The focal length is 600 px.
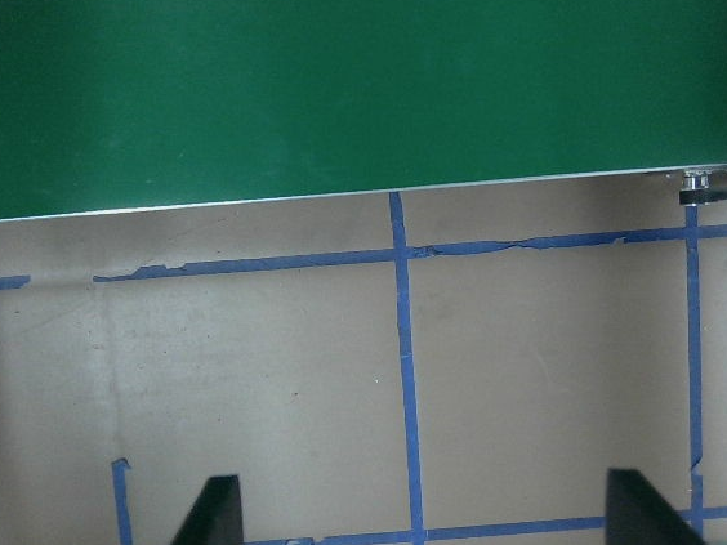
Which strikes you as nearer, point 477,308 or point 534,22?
point 534,22

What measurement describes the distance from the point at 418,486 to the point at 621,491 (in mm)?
401

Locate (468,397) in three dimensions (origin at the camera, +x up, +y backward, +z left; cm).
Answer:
(-10.6, -50.4, -8.9)

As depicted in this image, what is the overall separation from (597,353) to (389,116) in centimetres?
26.7

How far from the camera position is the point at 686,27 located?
40.0cm

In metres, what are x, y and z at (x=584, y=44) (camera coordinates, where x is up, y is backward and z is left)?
(0.156, -0.402, -0.151)

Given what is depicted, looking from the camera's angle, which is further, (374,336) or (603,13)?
(374,336)

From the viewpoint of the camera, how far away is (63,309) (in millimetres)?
501

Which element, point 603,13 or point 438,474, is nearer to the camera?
point 603,13

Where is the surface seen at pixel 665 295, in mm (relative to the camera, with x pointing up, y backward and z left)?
(-19, -494, -253)

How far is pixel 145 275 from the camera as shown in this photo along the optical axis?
49.8 centimetres

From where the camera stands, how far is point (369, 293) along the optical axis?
497mm

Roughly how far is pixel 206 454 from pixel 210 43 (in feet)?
1.082

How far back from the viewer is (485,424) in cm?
50.7

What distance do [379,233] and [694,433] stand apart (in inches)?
12.60

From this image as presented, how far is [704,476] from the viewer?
20.02 inches

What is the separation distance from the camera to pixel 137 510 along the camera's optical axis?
51.8 centimetres

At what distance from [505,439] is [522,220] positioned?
0.613 ft

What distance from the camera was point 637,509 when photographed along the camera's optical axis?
0.127 meters

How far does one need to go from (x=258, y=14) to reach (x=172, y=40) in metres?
0.061

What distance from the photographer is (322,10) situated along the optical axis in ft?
1.324
